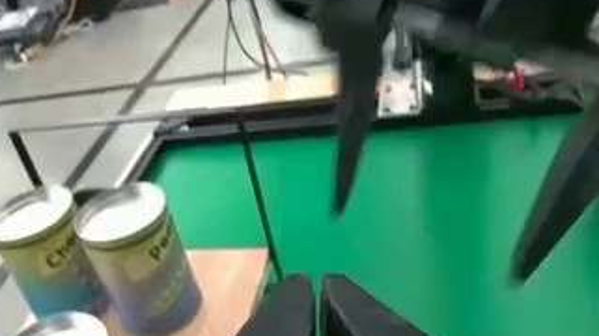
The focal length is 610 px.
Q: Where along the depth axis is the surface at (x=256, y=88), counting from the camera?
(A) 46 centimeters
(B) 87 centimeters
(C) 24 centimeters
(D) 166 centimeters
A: B
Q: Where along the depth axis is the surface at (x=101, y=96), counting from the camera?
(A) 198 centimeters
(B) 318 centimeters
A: B
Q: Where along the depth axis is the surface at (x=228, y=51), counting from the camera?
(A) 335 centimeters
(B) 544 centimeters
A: A
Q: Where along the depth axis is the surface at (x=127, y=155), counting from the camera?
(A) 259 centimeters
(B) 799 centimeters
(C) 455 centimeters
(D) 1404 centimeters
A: A
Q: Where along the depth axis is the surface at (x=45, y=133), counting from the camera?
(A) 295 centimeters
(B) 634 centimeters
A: A
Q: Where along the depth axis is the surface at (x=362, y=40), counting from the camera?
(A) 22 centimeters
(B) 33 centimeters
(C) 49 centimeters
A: A
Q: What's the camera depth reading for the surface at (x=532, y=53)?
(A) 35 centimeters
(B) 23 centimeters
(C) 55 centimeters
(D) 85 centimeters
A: B
